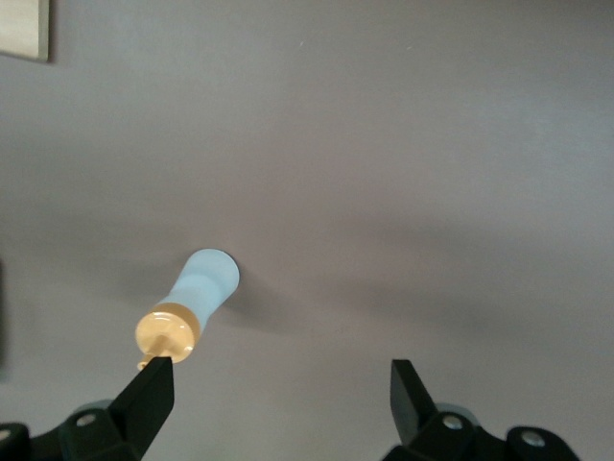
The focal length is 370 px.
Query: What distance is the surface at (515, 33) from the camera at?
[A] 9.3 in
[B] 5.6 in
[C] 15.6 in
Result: C
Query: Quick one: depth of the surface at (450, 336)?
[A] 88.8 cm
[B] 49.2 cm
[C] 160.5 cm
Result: B
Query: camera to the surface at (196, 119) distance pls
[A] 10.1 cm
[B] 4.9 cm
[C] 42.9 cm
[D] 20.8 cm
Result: C
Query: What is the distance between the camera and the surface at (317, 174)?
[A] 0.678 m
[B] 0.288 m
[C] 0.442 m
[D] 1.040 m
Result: C
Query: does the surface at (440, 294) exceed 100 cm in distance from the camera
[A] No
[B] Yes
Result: A
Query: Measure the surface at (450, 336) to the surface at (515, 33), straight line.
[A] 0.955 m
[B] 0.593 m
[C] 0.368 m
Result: C
